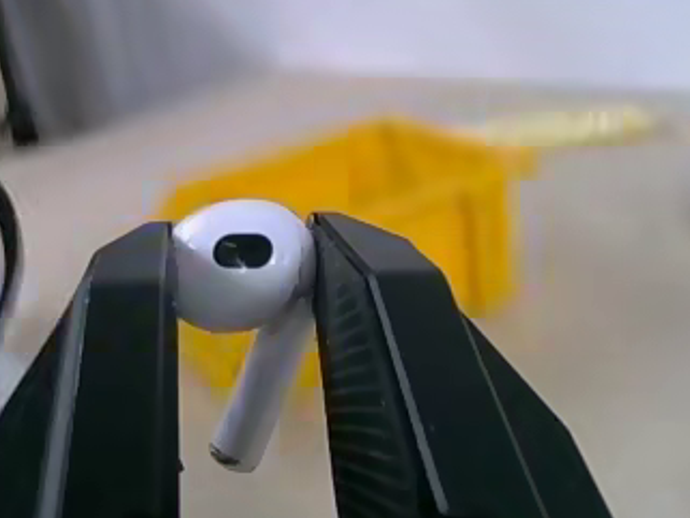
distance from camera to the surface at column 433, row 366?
7.2 centimetres

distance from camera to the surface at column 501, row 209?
40.7 centimetres

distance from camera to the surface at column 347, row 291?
8.6 centimetres

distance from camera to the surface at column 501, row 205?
40.6 centimetres

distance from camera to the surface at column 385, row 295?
7.8 centimetres

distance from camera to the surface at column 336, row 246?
9.4 centimetres

